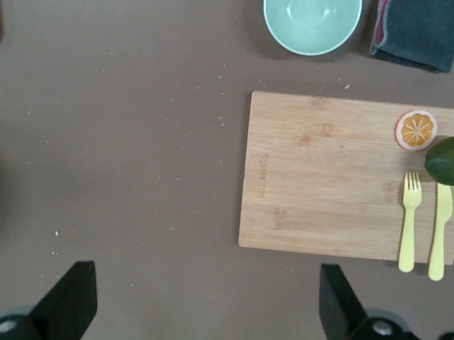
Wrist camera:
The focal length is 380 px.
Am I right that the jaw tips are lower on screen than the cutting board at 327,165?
Yes.
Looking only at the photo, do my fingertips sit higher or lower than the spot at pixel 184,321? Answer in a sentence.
In the photo, the fingertips appear higher than the spot at pixel 184,321.
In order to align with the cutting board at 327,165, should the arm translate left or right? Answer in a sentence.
To reach the cutting board at 327,165, the hand has to go right.
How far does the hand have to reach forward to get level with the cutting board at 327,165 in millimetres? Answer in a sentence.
To be level with the cutting board at 327,165, the gripper must still advance 377 millimeters.
